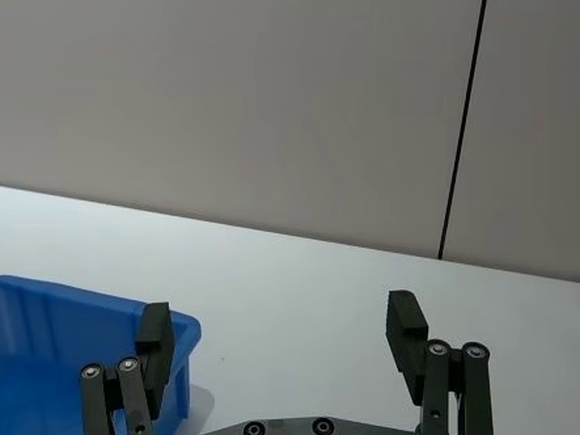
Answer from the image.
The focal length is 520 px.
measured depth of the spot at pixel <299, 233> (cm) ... 62.9
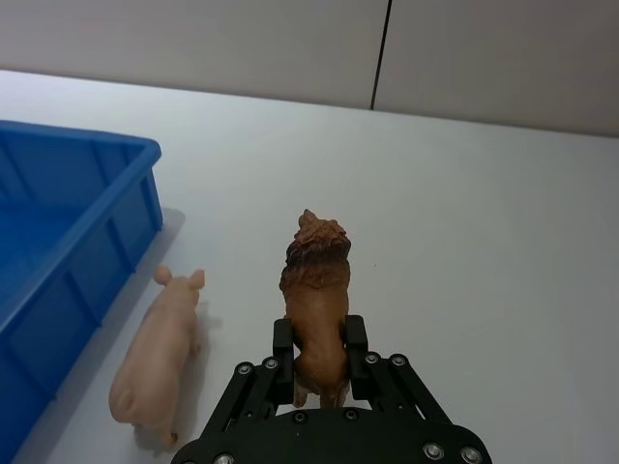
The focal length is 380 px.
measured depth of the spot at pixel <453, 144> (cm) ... 45.7
